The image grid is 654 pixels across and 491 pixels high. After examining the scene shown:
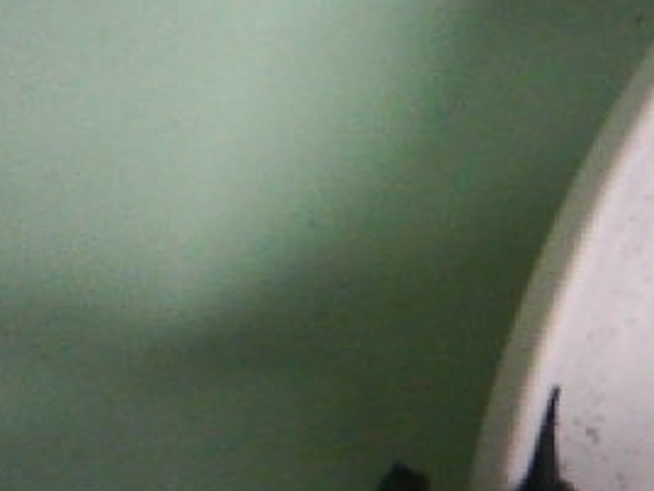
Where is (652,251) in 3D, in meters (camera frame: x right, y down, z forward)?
(0.039, 0.001, 0.139)

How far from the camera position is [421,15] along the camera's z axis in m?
0.158

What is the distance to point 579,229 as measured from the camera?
4.65 inches

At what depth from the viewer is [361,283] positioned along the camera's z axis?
15.1 centimetres

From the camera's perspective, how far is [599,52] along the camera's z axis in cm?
17.2

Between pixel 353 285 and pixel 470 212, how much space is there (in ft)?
0.068

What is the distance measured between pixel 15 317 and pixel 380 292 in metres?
0.044

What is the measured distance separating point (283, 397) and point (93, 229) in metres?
0.030

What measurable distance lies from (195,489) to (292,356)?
19mm

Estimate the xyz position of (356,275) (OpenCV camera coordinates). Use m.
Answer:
(0.004, 0.004, 0.151)

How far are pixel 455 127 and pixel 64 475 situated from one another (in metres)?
0.066

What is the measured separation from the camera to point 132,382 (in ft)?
0.448

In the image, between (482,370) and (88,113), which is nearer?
(88,113)

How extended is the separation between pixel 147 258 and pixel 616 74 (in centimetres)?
7.7

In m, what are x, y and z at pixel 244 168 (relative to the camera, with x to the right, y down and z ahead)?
(-0.010, -0.009, 0.144)

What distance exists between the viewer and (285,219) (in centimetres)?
14.6

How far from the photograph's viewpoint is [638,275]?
0.139 m

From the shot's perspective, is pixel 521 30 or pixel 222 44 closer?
pixel 222 44

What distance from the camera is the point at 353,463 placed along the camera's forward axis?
0.489ft

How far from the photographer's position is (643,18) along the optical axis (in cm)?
17.7

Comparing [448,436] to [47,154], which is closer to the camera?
[47,154]
